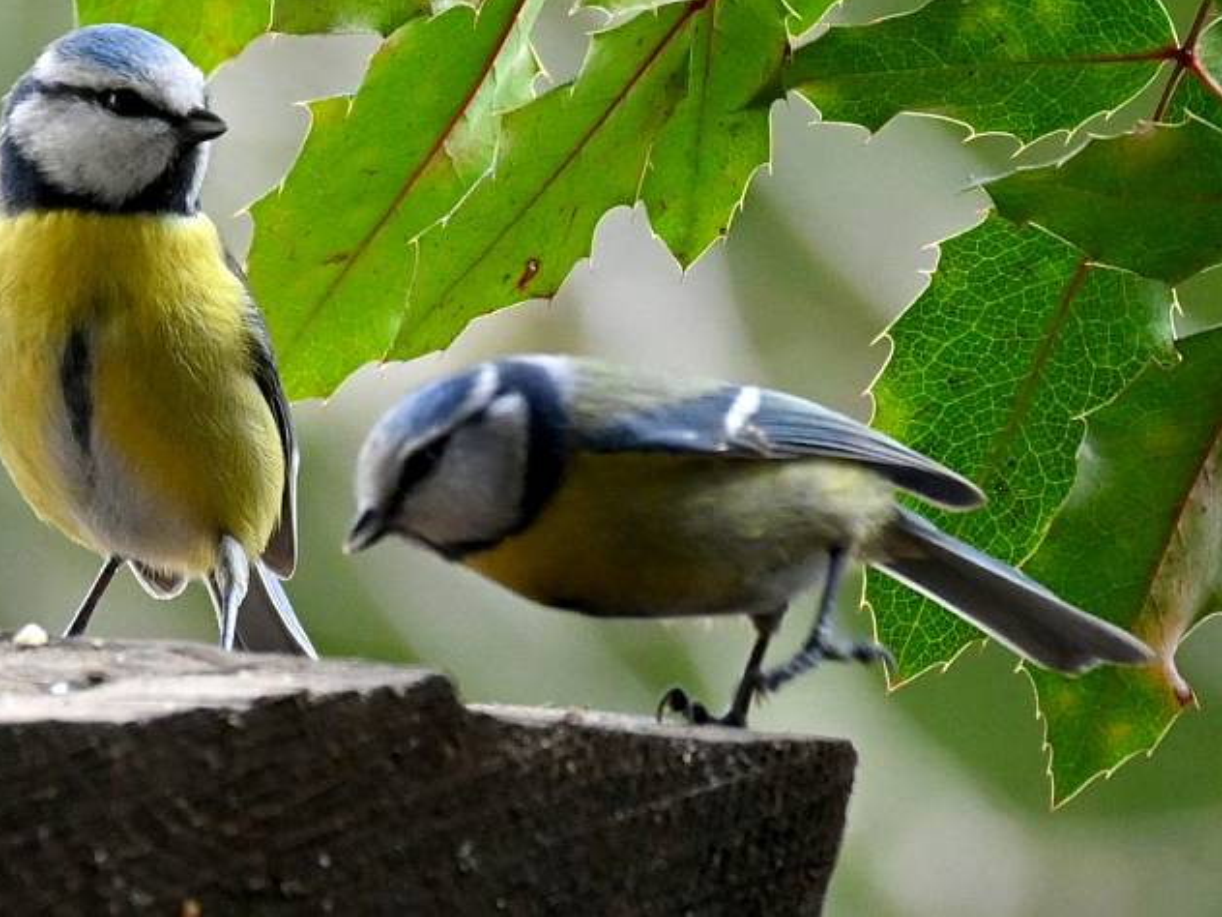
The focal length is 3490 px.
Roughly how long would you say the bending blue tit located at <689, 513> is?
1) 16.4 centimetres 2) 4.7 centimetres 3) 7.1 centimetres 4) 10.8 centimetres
4
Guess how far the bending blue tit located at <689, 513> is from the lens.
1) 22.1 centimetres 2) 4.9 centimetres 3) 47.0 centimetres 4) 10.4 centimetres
3
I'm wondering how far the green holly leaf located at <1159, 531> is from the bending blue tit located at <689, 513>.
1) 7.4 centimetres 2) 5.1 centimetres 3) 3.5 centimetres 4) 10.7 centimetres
1
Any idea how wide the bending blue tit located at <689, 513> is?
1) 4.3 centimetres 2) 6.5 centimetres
1
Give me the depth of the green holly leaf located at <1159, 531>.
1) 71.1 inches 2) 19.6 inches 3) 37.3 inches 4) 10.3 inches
2
